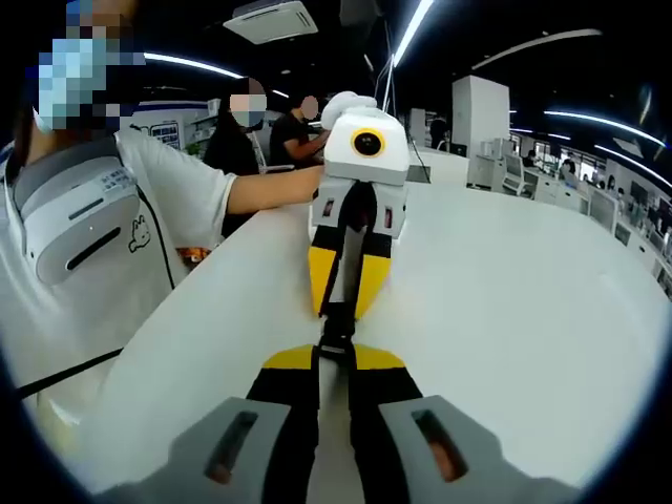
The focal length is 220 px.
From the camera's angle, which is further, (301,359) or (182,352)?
(182,352)

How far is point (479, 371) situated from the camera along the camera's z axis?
116 mm

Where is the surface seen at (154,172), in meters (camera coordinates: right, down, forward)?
(-0.290, -0.127, 0.252)

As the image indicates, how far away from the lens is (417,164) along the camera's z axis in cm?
185.8

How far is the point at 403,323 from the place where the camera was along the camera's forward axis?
0.533 ft

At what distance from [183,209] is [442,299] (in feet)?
1.299

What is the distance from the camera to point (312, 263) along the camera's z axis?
0.568 feet

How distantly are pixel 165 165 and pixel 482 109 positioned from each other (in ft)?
16.856

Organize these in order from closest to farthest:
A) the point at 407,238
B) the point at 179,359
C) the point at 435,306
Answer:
the point at 179,359 → the point at 435,306 → the point at 407,238

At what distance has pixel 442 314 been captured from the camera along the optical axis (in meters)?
0.169

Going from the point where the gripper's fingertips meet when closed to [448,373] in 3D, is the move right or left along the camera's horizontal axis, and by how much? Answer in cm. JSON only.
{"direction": "right", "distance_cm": 6.5}

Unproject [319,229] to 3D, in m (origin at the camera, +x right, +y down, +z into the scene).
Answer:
(-0.013, -0.018, 0.180)

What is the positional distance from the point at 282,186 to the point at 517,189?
3.382m

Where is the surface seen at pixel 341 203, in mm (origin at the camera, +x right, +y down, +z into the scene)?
(6, -42, 186)

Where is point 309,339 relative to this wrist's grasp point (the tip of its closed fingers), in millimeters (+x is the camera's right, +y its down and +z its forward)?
(-30, 7, 21)

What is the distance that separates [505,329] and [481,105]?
5.086 metres

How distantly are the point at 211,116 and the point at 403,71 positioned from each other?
4.548 m

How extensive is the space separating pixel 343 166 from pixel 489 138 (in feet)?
16.341

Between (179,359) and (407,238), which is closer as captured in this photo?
(179,359)

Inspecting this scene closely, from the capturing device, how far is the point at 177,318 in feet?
0.494

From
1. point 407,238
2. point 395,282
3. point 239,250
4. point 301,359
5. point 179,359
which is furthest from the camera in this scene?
point 407,238

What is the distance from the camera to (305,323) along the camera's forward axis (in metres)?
0.162

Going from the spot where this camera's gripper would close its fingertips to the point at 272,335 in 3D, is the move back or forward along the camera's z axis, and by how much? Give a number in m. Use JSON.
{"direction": "forward", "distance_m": 0.022}

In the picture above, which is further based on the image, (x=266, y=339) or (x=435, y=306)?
(x=435, y=306)

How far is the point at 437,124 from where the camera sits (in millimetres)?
4241

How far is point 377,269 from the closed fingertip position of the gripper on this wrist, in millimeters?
64

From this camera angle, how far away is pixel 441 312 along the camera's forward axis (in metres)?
0.171
